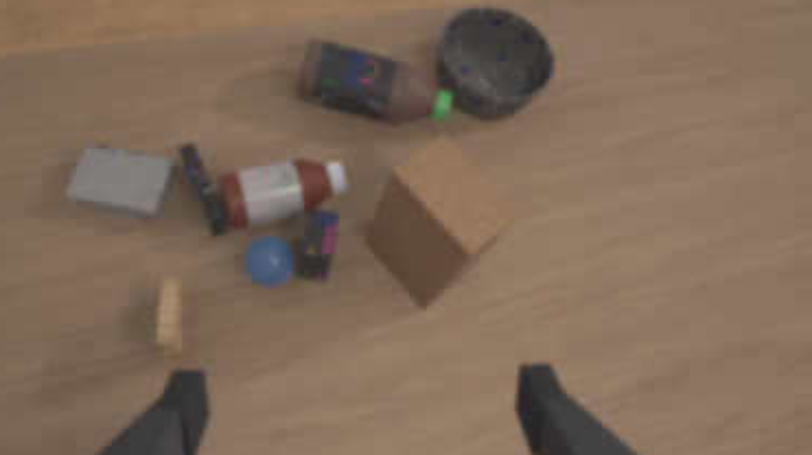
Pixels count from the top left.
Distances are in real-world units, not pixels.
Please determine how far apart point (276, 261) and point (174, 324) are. About 9.3cm
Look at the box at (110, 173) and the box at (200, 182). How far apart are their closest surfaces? About 0.7cm
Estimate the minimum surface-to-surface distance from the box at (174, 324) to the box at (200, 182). About 5.9cm
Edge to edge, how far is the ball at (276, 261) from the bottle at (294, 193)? About 1.5cm
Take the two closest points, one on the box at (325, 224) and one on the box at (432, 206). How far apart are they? About 2.8cm
